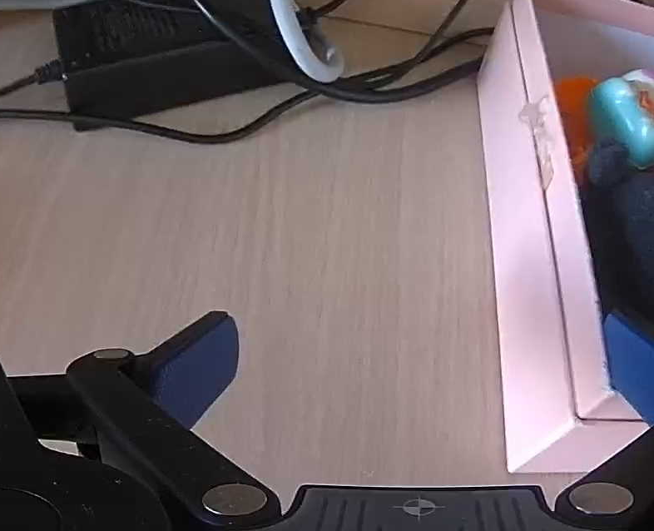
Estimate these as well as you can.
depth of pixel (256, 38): 26.4 cm.
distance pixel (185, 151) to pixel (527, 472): 19.1 cm.
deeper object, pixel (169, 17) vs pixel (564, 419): Pixel (169, 17).
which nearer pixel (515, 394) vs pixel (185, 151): Pixel (515, 394).
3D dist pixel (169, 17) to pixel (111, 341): 14.3 cm.
